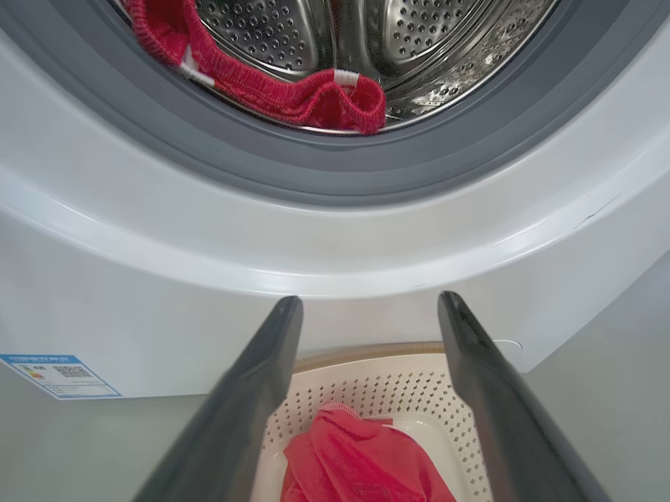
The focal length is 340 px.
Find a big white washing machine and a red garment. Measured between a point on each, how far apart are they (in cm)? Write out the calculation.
Big white washing machine: pixel (144, 211), depth ≈ 18.8 cm
Red garment: pixel (357, 462), depth ≈ 27.2 cm
Offset across the image ≈ 22.6 cm
Depth offset = 27.2 − 18.8 = 8.4 cm
Straight-line distance = √(offset across the image² + depth offset²) = √(22.6² + 8.4²) = 24.1 cm
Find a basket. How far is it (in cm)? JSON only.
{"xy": [395, 388], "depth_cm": 36.3}
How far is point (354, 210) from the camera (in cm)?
21.7
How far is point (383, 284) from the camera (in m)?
0.26
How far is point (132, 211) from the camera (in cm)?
18.6
